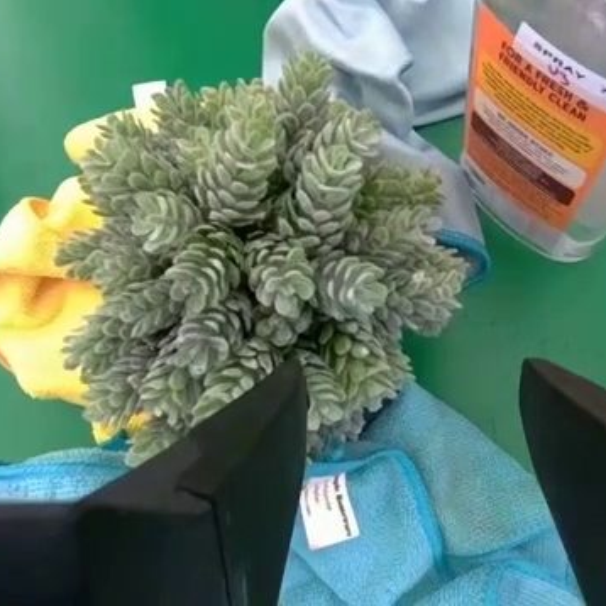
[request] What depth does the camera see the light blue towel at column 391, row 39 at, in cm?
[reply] 28.3 centimeters
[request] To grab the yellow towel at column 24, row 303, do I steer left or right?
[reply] left
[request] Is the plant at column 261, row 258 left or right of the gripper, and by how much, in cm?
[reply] left by 3.9 centimeters
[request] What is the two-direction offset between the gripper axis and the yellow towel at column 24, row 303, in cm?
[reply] left by 16.7 centimeters, then down by 3.6 centimeters
